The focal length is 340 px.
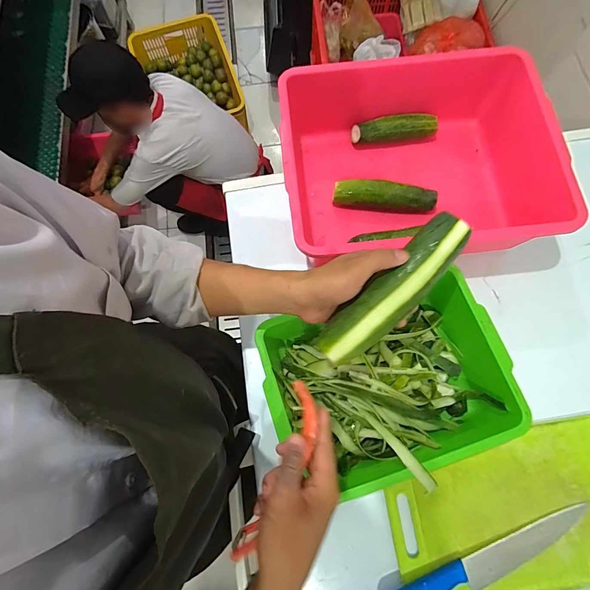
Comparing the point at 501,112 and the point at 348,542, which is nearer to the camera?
the point at 348,542

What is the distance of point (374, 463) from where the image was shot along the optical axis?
1.462 feet

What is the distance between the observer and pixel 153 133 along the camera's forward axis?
1.07m

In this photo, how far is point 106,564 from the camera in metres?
0.19

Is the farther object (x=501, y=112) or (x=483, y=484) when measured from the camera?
(x=501, y=112)

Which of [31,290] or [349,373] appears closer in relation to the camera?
[31,290]

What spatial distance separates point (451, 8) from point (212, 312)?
1.53 m

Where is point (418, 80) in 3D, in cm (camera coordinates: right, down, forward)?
(20.2, -35.2, 55.6)

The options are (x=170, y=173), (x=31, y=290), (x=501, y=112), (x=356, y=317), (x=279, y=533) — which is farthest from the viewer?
(x=170, y=173)

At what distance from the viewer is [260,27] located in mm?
2036

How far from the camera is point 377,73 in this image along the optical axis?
54.3 centimetres

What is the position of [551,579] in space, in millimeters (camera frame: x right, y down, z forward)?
(339, 375, 448)

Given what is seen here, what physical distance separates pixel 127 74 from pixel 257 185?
78.0cm

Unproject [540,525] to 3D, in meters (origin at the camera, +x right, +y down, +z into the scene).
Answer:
(0.338, 0.317, 0.468)

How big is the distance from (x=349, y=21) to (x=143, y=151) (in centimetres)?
92.7

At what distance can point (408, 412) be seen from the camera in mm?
459

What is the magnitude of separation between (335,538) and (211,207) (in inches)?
45.45

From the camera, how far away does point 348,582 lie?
18.10 inches

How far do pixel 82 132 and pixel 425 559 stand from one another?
1882mm

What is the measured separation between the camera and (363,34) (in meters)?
1.32

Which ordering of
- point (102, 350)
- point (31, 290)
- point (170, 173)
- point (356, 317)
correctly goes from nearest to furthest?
point (31, 290) < point (102, 350) < point (356, 317) < point (170, 173)

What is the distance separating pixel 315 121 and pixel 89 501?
615mm

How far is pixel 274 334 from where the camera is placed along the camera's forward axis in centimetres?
52.5
